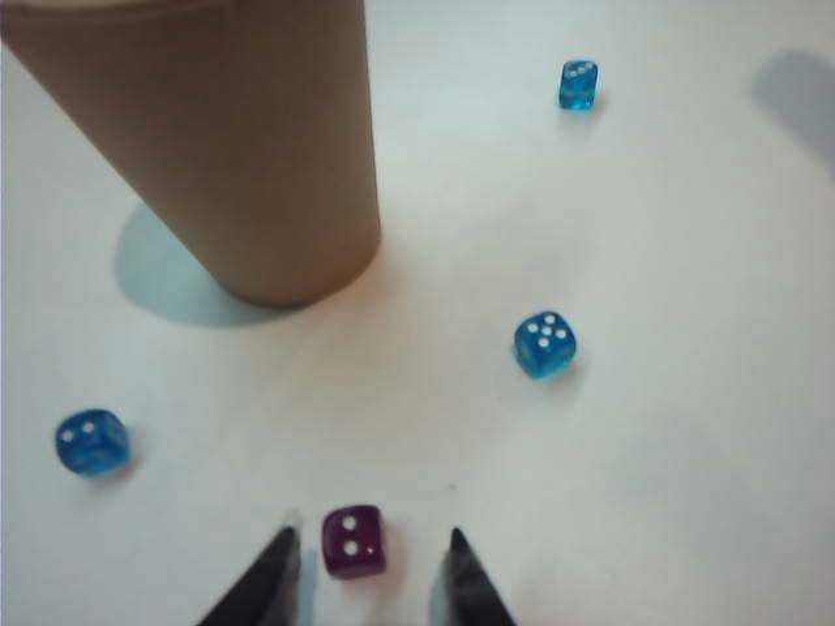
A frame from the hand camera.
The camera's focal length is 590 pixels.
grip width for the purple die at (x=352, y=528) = 1.2 centimeters
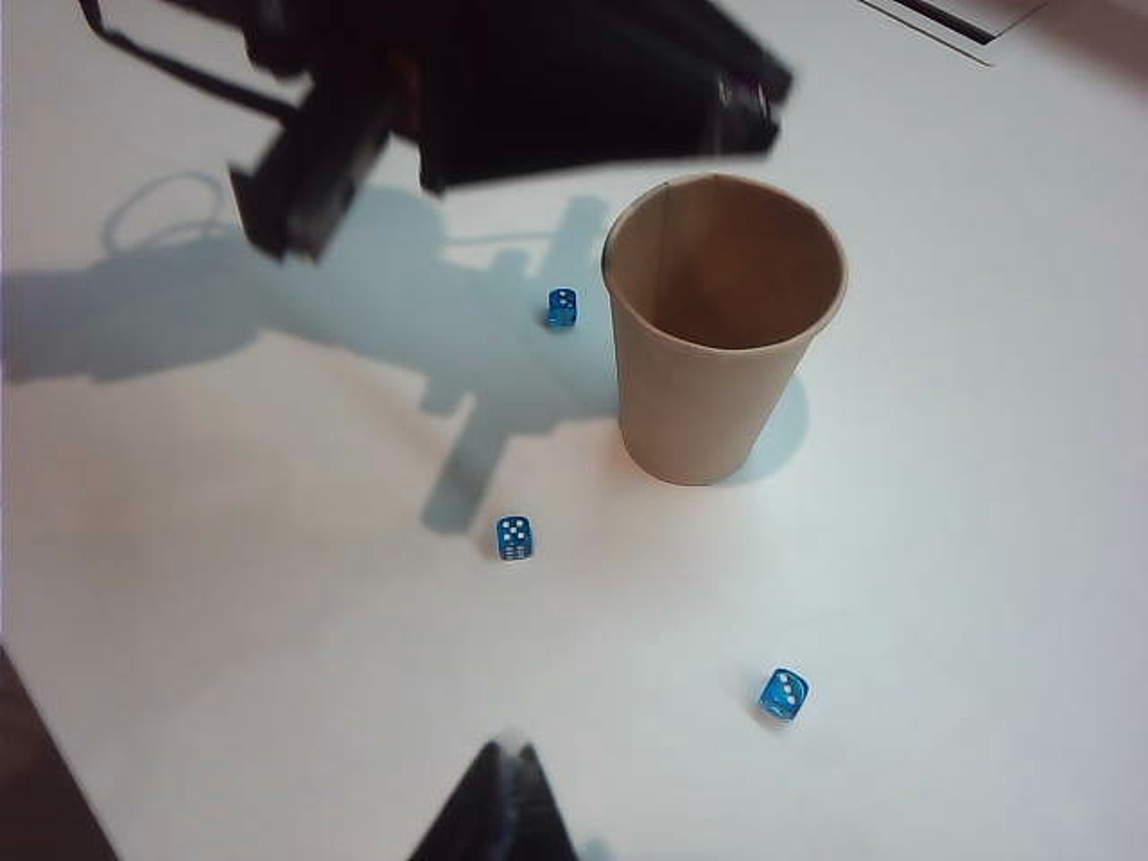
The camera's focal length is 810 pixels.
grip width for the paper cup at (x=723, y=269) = 6.7 centimeters
